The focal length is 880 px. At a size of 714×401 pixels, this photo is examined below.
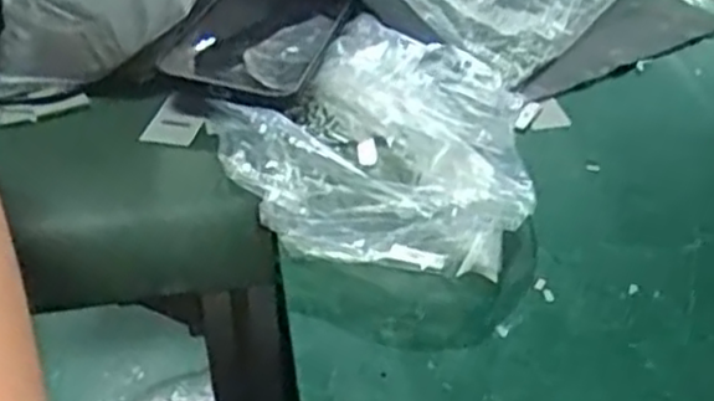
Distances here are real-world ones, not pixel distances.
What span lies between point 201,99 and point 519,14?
8.11 inches

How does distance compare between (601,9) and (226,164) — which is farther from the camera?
(601,9)

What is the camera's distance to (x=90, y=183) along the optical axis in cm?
41.6

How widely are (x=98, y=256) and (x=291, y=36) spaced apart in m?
0.268

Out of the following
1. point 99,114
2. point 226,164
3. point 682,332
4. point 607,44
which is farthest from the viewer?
point 607,44

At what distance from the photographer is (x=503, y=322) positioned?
35.8 centimetres

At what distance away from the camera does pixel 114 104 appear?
0.452 meters

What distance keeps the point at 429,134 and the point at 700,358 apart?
0.155 metres

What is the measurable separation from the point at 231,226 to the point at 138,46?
12.9 cm

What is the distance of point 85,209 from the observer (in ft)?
1.311

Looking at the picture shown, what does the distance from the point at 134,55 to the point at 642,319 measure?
28.0 cm

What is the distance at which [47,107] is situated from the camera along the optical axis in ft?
1.471

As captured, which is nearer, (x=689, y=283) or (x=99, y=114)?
(x=689, y=283)

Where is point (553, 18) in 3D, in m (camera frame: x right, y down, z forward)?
(0.120, -0.112, 0.534)

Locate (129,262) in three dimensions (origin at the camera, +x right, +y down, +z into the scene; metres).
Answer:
(-0.100, 0.027, 0.392)

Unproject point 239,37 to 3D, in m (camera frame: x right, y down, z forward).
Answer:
(-0.082, -0.113, 0.611)

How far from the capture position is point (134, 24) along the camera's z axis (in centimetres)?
45.3

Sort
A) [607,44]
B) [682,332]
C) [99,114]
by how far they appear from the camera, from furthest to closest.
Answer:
1. [607,44]
2. [99,114]
3. [682,332]

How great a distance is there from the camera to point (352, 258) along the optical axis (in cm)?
37.7

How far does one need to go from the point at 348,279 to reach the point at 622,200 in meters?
0.142

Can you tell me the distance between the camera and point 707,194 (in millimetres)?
418

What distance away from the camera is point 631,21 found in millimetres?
545

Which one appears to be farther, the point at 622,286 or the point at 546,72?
the point at 546,72
